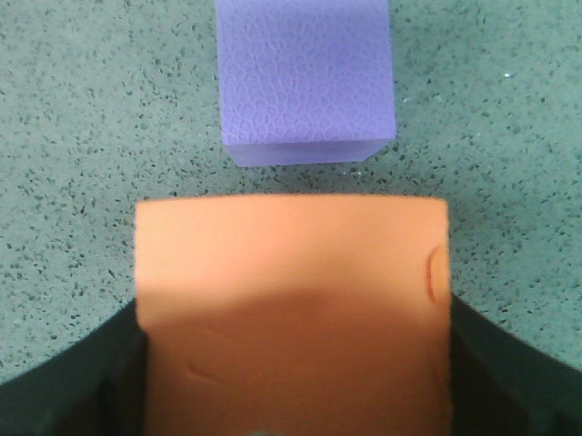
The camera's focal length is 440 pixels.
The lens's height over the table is 21.2 cm.
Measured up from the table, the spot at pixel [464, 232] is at 0.0 cm.
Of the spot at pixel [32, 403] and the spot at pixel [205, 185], the spot at pixel [32, 403] is higher.
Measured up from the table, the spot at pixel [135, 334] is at 12.7 cm.
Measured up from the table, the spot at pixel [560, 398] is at 14.6 cm.
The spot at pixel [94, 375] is 14.0 cm above the table.
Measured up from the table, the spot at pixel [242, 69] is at 6.0 cm.
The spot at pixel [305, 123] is 6.0 cm above the table.
